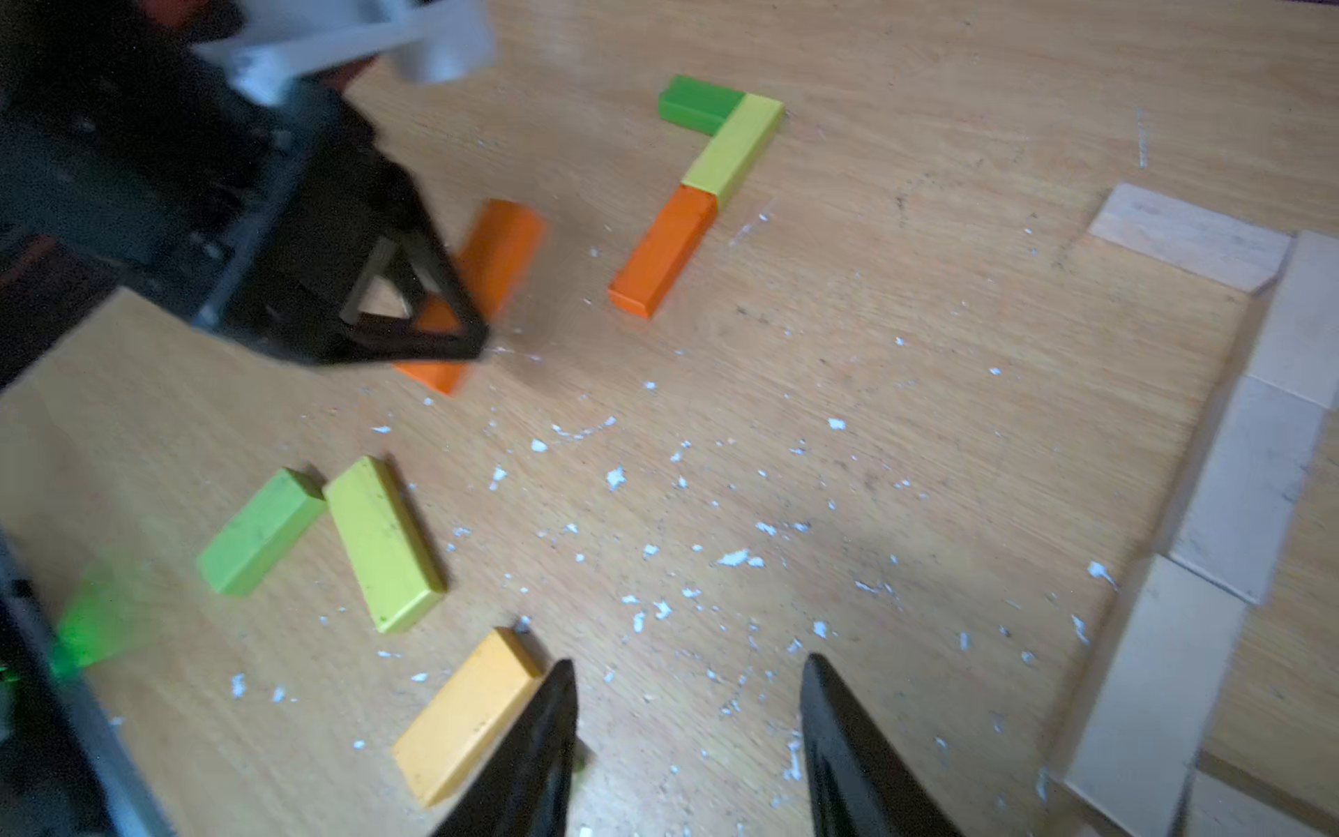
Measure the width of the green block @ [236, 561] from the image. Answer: Approximately 1.3 in.
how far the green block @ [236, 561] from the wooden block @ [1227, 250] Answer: About 20.7 in.
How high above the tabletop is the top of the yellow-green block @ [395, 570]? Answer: Its top is 0.6 in up.
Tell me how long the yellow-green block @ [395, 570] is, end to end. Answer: close to 3.4 in
